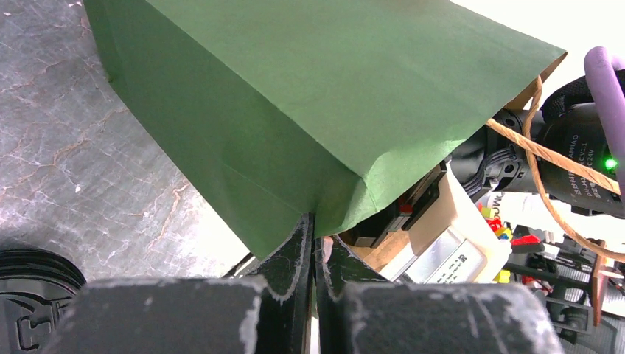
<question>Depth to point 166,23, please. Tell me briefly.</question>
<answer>6.4 inches or so.</answer>
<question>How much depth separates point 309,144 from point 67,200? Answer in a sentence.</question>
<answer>It's 5.6 inches farther away.</answer>
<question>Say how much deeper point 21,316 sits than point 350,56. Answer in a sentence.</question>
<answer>My estimate is 1.7 inches.</answer>
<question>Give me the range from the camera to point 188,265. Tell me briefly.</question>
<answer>13.1 inches, roughly.</answer>
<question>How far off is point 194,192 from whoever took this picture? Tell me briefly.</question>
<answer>Looks like 13.2 inches.</answer>
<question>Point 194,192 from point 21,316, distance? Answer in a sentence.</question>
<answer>I'd say 6.4 inches.</answer>
